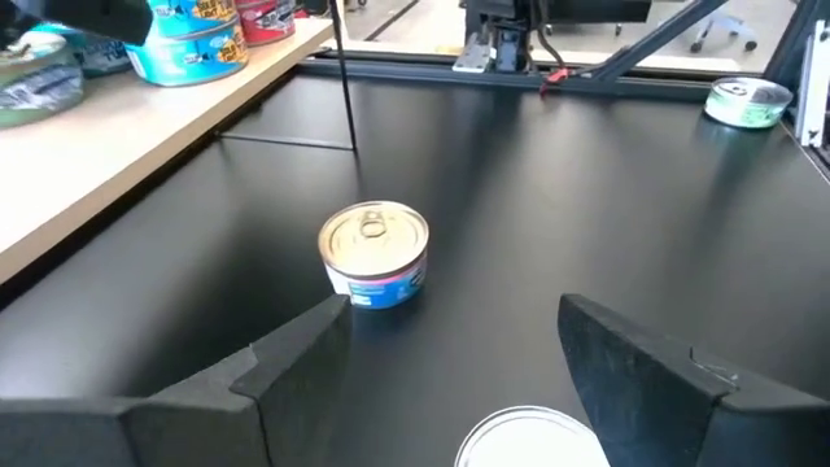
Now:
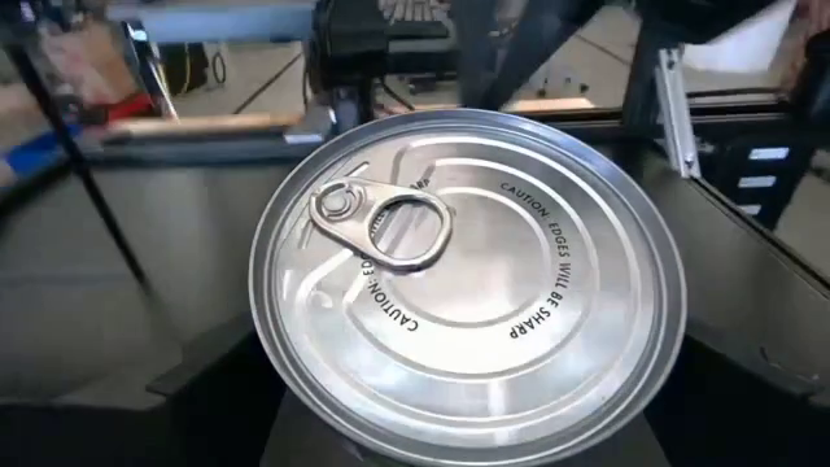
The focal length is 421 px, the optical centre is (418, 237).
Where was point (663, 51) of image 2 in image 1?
[821, 22]
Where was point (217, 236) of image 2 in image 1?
[405, 134]
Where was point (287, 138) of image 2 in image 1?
[453, 67]
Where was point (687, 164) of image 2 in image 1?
[811, 133]
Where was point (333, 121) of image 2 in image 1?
[493, 57]
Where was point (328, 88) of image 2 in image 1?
[494, 31]
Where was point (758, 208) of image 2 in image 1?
out of view
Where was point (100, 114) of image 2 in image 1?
hidden
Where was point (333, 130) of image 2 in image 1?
[492, 64]
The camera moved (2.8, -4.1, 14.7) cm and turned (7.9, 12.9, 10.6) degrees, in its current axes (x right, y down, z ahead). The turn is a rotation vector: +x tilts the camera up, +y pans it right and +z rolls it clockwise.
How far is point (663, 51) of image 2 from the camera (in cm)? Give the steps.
In image 1: (821, 22)
Lens distortion: small
Corrected for the turn = (821, 22) rotated by (-7.9, -12.9, -10.6) degrees = (623, 68)
Disparity in x = 623 - 663 = -40 px
Pixels from centre = 623 - 418 = 205 px
Depth = (focal length × move right - pixels from centre × move ahead) / disparity = (421 × 2.8 - 205 × 14.7) / (-40) = (1178.8 - 3013.5) / (-40) = -1834.7 / (-40) = 45.9 cm
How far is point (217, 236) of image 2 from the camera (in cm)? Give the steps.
In image 1: (405, 134)
Lens distortion: small
Corrected for the turn = (405, 134) rotated by (-7.9, -12.9, -10.6) degrees = (296, 204)
Disparity in x = 296 - 217 = 79 px
Pixels from centre = 296 - 418 = -122 px
Depth = (focal length × move right - pixels from centre × move ahead) / disparity = (421 × 2.8 - (-122) × 14.7) / 79 = (1178.8 - (-1793.4)) / 79 = 2972.2 / 79 = 37.6 cm
